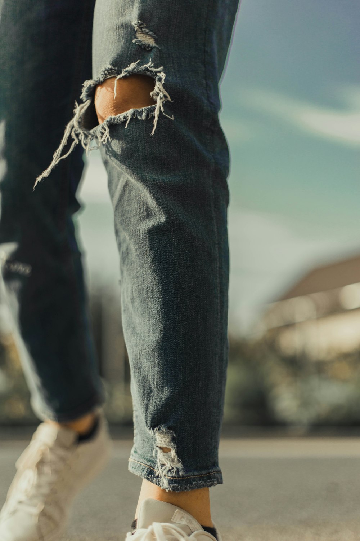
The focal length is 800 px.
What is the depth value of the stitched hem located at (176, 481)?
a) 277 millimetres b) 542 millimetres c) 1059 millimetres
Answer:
c)
